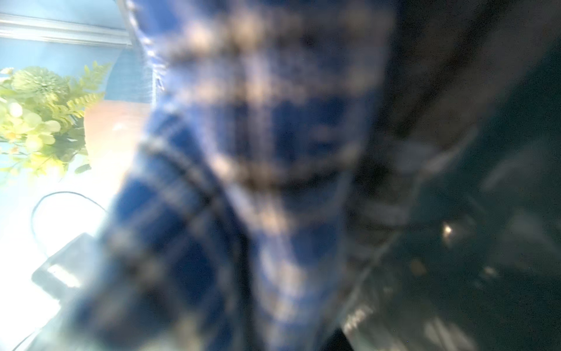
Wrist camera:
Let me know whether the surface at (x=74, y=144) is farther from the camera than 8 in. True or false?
true
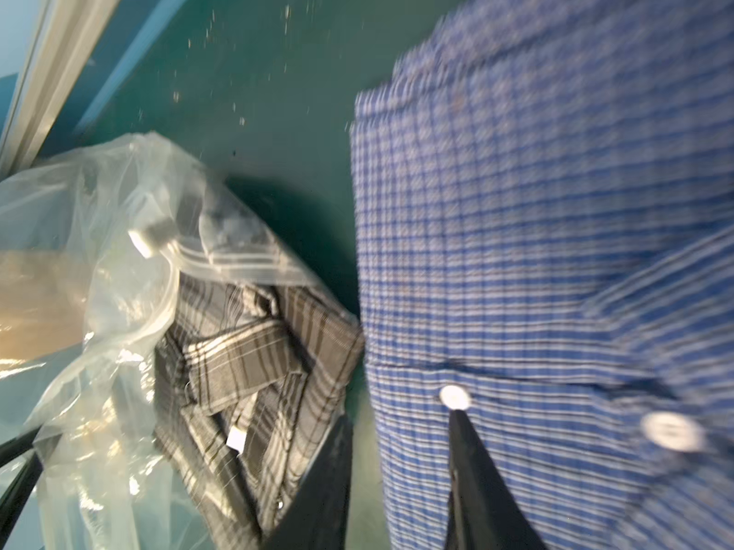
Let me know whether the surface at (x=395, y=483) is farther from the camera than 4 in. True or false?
true
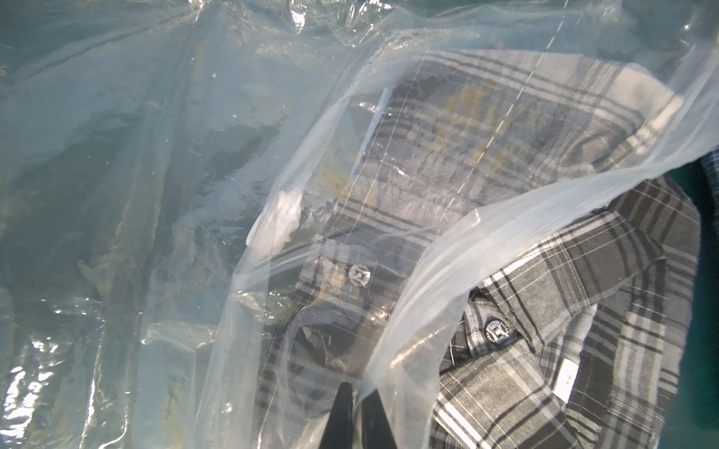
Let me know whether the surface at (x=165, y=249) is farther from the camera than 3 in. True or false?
true
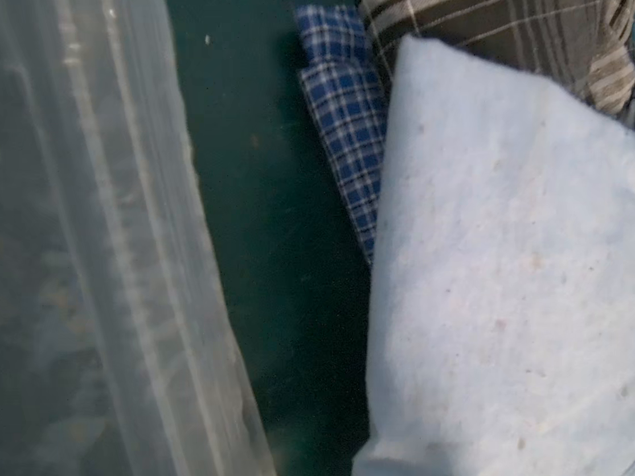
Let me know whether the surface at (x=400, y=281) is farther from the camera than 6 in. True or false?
false
